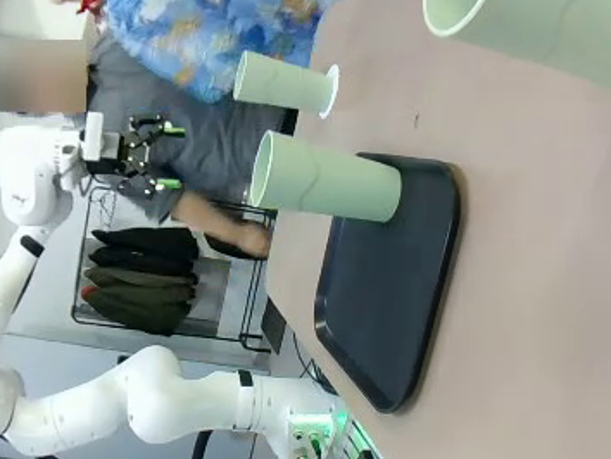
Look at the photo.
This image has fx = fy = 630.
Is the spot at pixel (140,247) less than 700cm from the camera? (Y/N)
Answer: Y.
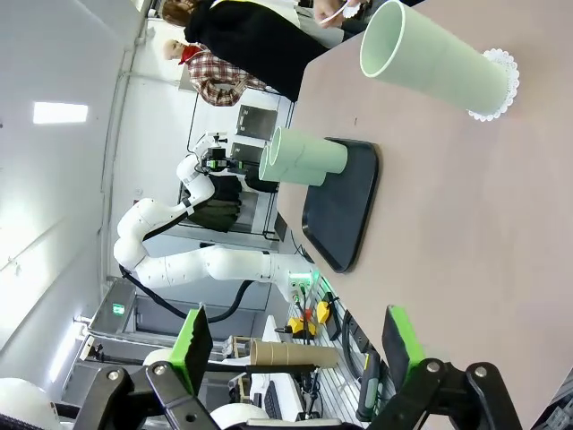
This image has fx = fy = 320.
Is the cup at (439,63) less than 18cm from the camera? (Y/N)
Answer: N.
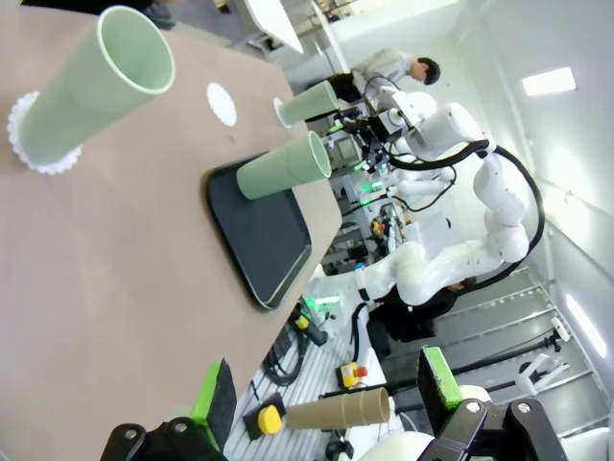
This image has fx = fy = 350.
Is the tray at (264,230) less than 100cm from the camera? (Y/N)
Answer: Y.
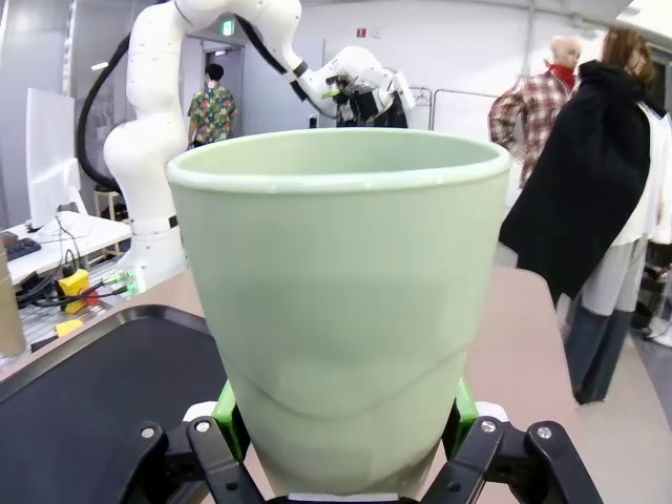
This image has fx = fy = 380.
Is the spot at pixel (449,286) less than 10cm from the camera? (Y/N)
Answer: Y.
